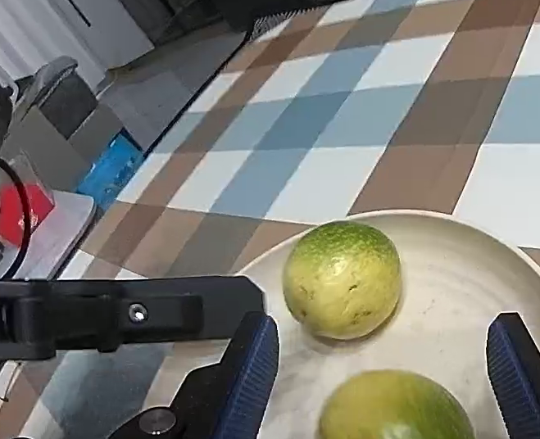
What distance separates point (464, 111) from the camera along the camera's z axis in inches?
11.20

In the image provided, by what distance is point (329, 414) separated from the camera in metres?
0.148

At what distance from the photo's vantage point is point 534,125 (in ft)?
0.792

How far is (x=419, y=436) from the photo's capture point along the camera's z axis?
0.416ft

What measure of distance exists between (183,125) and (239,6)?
6.336 ft

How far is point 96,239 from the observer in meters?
0.480

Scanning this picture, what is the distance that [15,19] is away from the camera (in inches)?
117.34

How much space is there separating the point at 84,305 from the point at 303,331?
0.129 m

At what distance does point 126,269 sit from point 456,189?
0.886ft

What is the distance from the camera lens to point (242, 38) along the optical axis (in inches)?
90.97

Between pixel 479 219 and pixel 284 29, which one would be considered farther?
pixel 284 29

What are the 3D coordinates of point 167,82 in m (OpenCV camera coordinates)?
(-0.578, -0.729, 2.636)

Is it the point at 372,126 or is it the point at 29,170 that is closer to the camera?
the point at 372,126

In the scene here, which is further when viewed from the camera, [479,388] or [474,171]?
[474,171]

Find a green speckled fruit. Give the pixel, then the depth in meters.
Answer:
(342, 279), 0.189 meters

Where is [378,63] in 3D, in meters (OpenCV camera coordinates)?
(0.085, -0.126, 0.385)

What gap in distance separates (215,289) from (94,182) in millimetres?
1231

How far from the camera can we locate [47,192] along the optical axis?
39.09 inches
